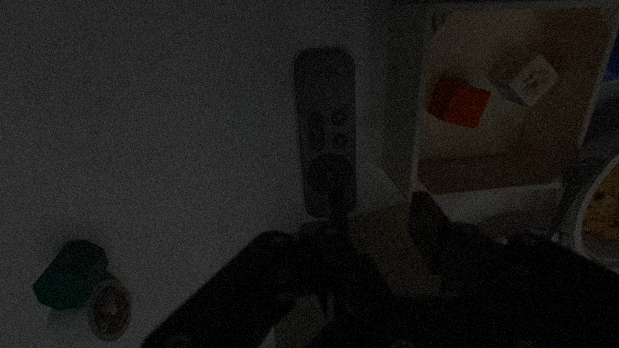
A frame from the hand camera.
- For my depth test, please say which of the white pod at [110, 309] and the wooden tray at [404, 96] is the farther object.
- Probably the white pod.
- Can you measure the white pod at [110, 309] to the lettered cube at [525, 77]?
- Close to 14.8 in.
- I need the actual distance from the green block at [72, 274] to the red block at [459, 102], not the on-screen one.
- That's roughly 12.3 in.
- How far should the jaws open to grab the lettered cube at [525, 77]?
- That'd be about 1.6 in.
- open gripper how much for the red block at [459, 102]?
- Something like 1.5 in.
